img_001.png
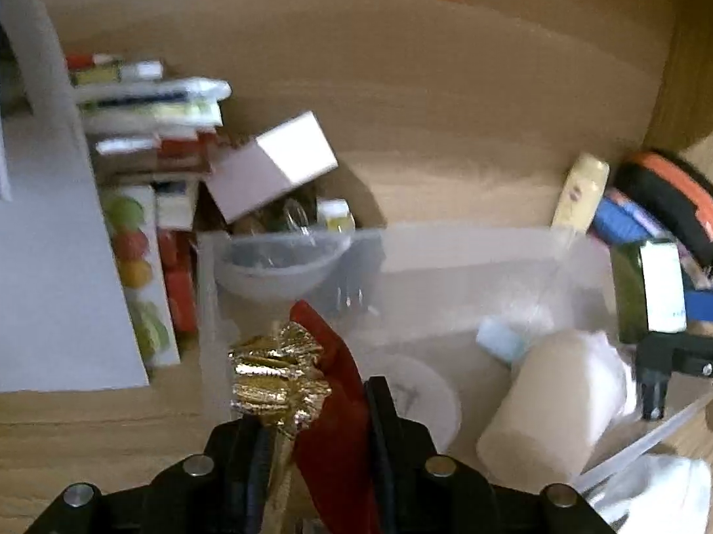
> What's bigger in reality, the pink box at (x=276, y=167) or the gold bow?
the pink box
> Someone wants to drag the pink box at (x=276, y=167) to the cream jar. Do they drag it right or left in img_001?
right
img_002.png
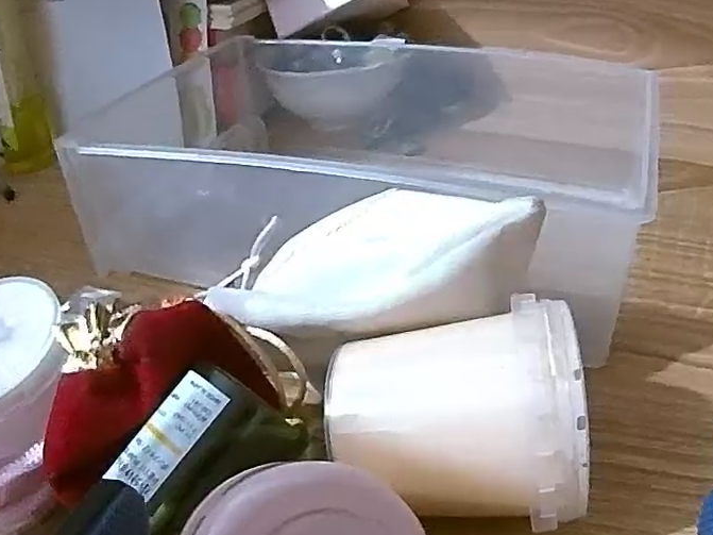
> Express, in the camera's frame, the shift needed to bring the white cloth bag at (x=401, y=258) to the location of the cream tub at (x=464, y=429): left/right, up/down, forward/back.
1.7 cm to the right, then 4.4 cm down, then 3.2 cm back
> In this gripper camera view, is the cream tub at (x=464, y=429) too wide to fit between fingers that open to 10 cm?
no
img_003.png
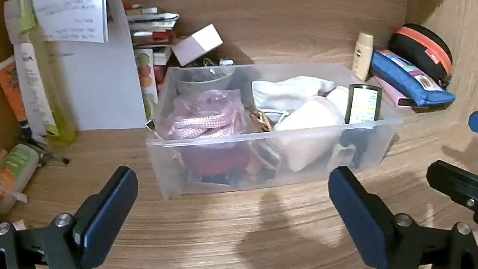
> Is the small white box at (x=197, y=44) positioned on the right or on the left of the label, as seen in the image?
left
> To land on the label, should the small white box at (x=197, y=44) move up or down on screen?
down
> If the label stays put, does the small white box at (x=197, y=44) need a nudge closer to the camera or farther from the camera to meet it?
closer
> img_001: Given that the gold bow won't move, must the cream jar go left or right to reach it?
left
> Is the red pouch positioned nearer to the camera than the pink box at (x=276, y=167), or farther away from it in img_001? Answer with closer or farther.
closer
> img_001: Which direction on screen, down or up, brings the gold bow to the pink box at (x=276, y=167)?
up
